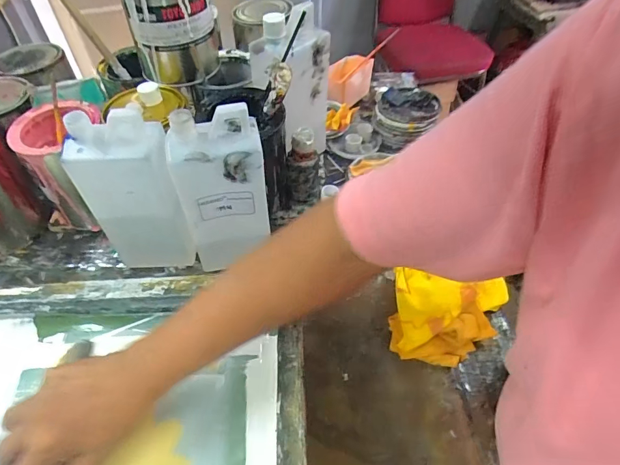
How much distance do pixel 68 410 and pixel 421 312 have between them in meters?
0.356

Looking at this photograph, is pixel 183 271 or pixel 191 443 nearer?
pixel 191 443

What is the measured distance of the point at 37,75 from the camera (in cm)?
58.3

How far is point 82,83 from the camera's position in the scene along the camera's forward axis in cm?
55.4

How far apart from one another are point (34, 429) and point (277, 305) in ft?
0.716

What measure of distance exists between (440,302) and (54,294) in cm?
44.1

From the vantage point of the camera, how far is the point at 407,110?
2.239 ft

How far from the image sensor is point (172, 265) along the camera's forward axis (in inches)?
20.32

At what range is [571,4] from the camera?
1.644 metres

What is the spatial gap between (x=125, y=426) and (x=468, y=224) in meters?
0.316

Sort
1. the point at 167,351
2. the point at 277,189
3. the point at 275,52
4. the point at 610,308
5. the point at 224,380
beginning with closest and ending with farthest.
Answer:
the point at 610,308 → the point at 167,351 → the point at 224,380 → the point at 275,52 → the point at 277,189

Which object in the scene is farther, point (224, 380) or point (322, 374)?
point (322, 374)

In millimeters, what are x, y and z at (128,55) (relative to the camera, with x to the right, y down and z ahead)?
(-276, -269, 584)

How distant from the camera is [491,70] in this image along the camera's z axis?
180.6 centimetres

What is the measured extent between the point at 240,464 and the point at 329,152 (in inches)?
18.56

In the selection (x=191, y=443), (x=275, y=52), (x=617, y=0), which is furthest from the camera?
(x=275, y=52)

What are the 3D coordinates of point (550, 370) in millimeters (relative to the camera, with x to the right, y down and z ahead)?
(145, 84, 256)

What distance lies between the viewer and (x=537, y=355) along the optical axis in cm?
26.3

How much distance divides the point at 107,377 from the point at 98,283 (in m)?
0.157

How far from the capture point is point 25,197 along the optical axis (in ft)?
1.704

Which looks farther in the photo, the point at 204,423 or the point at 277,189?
the point at 277,189

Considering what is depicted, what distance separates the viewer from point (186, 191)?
1.331 feet

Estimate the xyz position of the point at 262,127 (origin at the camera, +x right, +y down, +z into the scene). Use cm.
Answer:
(-5.7, -12.4, 47.0)
